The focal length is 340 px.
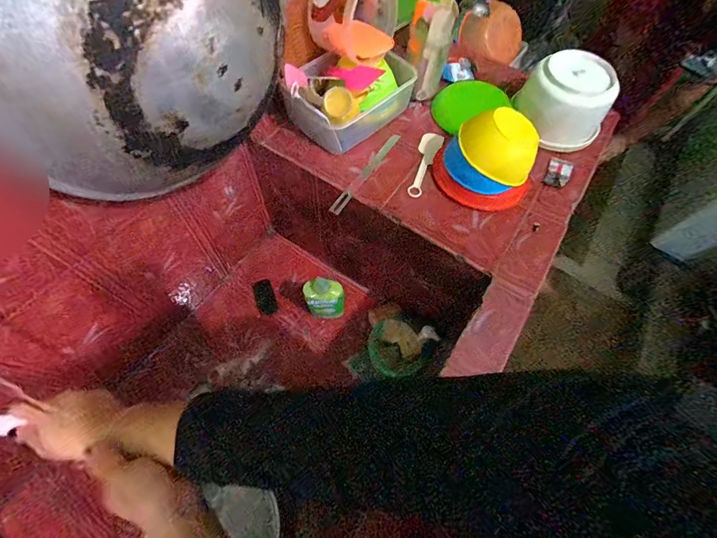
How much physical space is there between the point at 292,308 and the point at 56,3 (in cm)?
79.3

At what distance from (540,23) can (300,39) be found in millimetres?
1034

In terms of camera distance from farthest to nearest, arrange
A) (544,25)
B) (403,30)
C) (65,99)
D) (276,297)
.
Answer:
(544,25) > (276,297) > (403,30) > (65,99)

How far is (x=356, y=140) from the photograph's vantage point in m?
0.75

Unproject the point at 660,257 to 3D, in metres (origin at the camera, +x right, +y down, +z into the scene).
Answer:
(0.320, -0.012, 0.362)

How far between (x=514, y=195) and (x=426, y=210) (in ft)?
0.64

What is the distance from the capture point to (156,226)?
72.0 cm

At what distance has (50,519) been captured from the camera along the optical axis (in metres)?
0.65

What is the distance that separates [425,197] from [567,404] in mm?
437

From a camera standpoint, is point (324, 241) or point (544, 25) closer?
point (324, 241)

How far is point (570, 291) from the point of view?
506 millimetres

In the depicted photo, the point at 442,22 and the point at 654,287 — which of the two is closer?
the point at 654,287

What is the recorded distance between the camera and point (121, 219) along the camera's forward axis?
0.65 m

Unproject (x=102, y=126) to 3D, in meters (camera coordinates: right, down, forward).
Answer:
(-0.284, -0.157, 0.380)

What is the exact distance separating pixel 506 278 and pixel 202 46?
0.58 meters

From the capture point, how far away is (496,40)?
1.19 m

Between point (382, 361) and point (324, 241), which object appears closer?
point (382, 361)

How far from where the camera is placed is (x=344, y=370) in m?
0.93

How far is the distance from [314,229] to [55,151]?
2.028 ft

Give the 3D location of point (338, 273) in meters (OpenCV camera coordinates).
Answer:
(-0.060, 0.015, 1.025)

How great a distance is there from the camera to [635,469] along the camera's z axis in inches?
16.78

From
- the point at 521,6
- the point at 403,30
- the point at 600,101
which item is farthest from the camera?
the point at 521,6

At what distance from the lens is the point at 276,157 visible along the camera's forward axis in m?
0.76
